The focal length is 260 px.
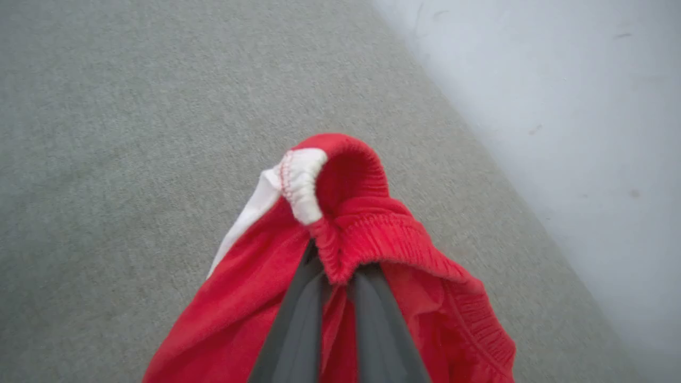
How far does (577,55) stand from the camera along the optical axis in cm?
27.8

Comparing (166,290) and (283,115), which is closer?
(166,290)

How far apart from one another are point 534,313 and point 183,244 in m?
0.296

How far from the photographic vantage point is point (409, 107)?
0.945ft

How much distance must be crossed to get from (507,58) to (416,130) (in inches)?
7.67

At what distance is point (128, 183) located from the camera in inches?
7.26

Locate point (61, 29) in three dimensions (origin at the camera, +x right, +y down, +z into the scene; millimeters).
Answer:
(-249, -145, 222)

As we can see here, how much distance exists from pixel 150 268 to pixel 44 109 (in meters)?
0.159

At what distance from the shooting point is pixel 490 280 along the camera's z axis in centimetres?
22.8

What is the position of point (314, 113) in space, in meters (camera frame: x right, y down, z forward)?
(-0.021, -0.071, 0.242)

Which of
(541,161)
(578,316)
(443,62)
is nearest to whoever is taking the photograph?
(578,316)

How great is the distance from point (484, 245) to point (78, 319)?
0.313m

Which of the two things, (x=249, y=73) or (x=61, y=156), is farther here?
(x=249, y=73)

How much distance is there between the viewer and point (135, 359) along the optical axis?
0.155 m

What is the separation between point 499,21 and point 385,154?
0.864ft

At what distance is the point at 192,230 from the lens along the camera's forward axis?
0.594 feet

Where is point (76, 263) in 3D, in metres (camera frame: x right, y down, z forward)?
(-0.172, 0.048, 0.166)

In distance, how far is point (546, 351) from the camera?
22.0cm

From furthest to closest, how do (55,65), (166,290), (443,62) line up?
(443,62), (55,65), (166,290)

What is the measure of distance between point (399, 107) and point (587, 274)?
0.369m

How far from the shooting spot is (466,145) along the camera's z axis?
29.8 cm

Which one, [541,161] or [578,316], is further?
[541,161]

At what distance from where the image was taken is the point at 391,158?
0.247 meters
